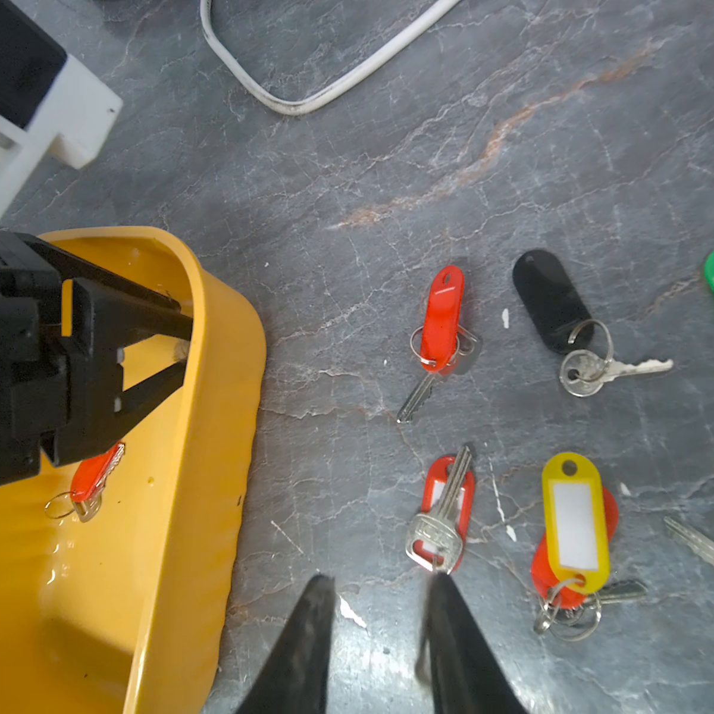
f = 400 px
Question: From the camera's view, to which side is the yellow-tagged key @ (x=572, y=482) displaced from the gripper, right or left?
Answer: right

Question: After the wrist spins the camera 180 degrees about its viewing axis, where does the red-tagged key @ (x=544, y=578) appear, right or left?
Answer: left

